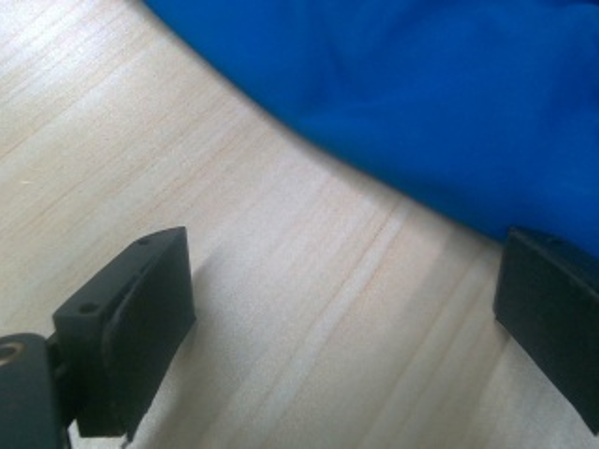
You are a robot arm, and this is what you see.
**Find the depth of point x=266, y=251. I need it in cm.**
11.2 cm

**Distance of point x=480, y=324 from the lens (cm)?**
10.4 cm

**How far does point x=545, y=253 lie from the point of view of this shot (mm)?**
78 mm

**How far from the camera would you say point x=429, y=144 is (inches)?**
3.9 in

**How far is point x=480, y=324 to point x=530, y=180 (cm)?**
3.9 cm

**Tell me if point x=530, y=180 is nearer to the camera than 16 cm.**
yep

